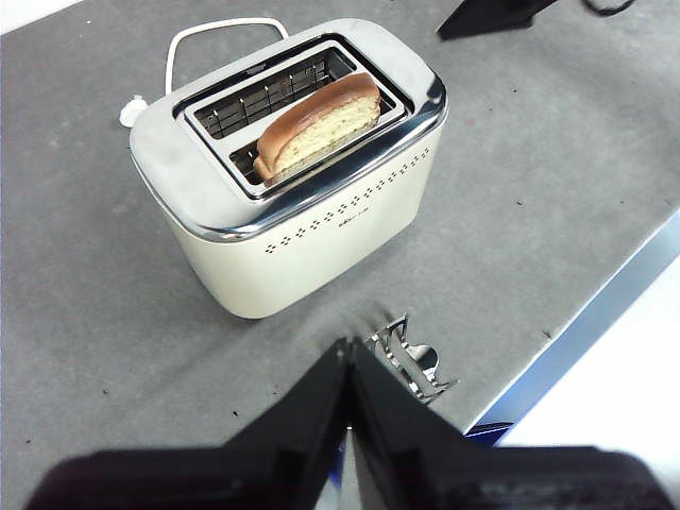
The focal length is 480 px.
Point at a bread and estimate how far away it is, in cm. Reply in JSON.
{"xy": [343, 108], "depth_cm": 34.9}
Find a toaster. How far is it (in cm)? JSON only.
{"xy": [262, 243], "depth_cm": 35.6}
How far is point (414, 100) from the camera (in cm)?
39.8
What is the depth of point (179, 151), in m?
0.36
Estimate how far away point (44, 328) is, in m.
0.48
